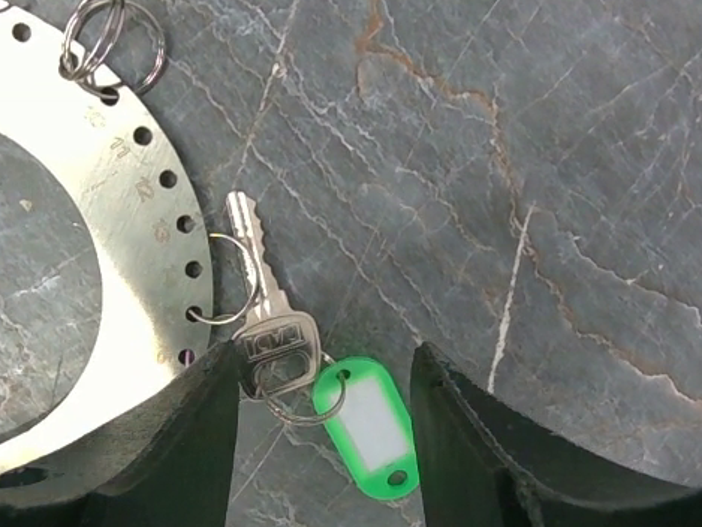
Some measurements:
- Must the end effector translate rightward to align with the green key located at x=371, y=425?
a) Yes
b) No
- a
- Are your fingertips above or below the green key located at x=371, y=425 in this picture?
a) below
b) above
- b
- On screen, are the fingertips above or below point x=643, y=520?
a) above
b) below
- a
